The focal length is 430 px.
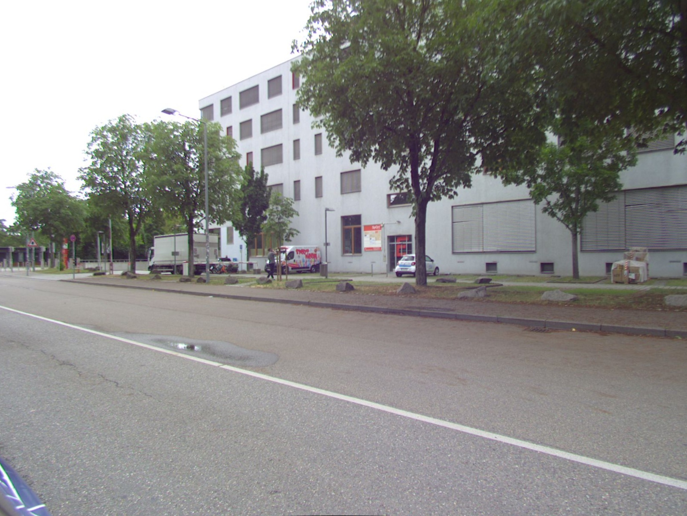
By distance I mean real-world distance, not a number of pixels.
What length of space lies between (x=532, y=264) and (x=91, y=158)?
31.0 metres

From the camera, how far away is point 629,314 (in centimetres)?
910

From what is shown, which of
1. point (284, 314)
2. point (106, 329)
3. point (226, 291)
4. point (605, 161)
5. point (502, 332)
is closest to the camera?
point (502, 332)

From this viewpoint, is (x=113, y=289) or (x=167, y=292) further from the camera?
(x=113, y=289)

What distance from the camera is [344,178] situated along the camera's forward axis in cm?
3800

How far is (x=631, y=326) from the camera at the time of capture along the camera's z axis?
7981 millimetres

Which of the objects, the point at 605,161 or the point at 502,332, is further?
the point at 605,161

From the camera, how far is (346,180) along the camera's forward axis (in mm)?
37961

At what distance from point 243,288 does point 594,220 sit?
2086 cm

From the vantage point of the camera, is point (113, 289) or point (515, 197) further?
point (515, 197)

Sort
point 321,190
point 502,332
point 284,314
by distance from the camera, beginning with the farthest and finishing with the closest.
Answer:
point 321,190 > point 284,314 > point 502,332

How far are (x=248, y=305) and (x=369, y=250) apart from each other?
23.0m

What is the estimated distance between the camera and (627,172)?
80.6ft

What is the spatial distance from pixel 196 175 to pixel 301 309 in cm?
1594

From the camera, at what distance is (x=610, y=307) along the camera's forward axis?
407 inches

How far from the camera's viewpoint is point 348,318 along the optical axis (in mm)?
10593

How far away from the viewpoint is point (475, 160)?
1388 centimetres

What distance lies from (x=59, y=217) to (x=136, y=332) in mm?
38647

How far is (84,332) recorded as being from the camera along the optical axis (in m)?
9.25

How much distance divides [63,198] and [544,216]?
41.9 meters

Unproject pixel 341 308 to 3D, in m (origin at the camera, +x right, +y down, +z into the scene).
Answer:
(-0.05, 1.44, 12.45)

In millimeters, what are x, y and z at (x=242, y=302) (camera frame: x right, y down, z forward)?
(-3617, 1527, 15304)

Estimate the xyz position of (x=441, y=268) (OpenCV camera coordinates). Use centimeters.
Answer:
(730, 75, 3191)
